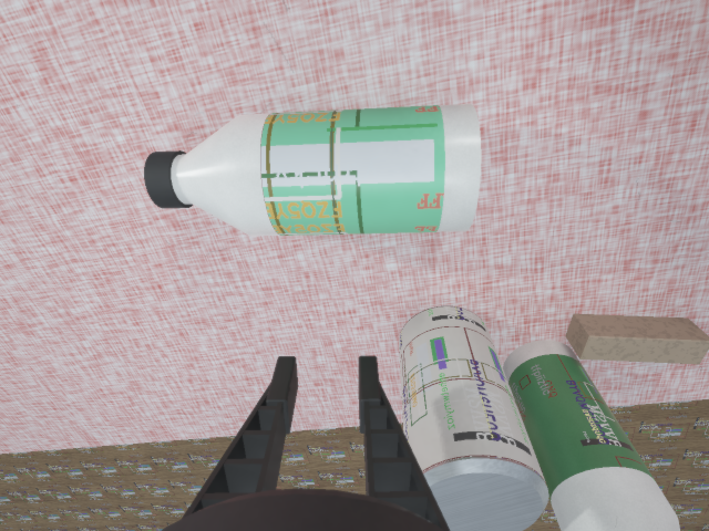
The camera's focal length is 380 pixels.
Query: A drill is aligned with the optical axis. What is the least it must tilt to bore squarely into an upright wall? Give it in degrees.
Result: 60
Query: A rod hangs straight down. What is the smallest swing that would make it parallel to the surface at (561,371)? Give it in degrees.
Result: 0
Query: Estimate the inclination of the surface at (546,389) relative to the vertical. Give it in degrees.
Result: 0
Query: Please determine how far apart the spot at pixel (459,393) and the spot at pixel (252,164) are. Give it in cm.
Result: 15.3
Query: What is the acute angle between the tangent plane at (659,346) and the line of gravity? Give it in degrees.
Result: 90
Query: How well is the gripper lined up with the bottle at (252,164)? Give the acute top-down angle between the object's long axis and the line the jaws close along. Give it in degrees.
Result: 3
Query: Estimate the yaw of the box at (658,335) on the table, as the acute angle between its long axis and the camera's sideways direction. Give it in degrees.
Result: 0
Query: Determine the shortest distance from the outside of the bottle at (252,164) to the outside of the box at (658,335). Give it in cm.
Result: 12.2
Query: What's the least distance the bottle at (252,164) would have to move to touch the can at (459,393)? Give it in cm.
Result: 7.2
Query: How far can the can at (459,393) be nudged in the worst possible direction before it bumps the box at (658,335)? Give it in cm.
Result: 5.4
